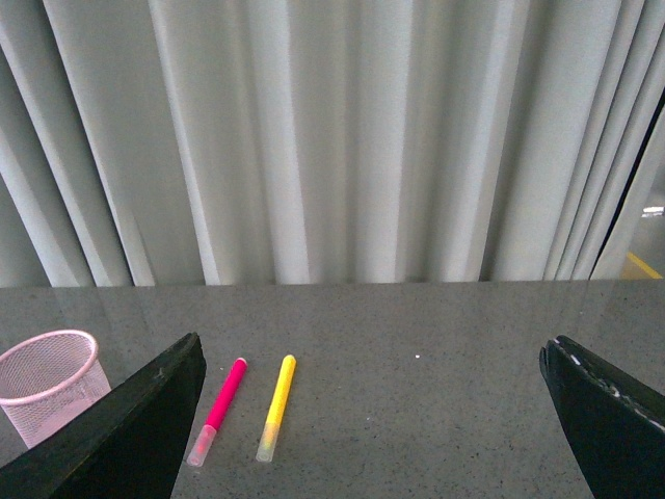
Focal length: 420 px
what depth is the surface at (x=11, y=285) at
0.682 m
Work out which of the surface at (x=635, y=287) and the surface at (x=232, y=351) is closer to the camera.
the surface at (x=232, y=351)
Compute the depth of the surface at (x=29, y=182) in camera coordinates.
0.562 m
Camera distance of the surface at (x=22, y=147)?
0.541 m
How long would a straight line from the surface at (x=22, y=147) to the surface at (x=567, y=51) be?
0.698 m
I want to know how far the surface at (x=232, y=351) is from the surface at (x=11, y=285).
0.441 m
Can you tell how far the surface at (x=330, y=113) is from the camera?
0.586 m
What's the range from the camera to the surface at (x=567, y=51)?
0.486 m
